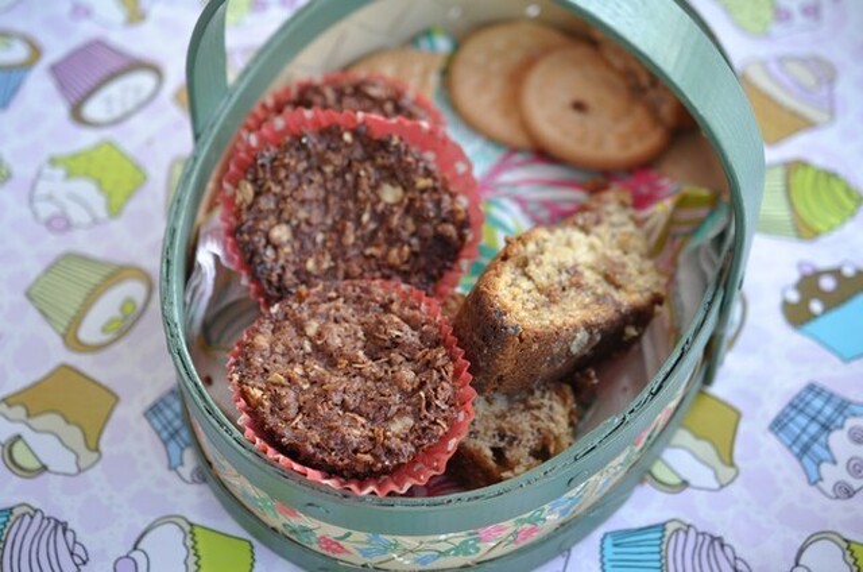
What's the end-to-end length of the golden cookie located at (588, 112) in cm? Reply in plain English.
Judging from the image, the golden cookie located at (588, 112) is about 4.8cm long.

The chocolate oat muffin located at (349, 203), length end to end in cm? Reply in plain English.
The physical length of the chocolate oat muffin located at (349, 203) comes to roughly 7.0cm.

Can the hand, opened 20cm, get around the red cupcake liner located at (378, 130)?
yes

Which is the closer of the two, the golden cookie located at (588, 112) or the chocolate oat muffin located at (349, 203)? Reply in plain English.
Of the golden cookie located at (588, 112) and the chocolate oat muffin located at (349, 203), the camera is closer to the chocolate oat muffin.

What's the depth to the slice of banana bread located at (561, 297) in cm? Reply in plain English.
The slice of banana bread located at (561, 297) lies at roughly 41.8cm from the camera.

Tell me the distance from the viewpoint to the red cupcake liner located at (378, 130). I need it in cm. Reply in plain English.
The red cupcake liner located at (378, 130) lies at roughly 44.2cm from the camera.

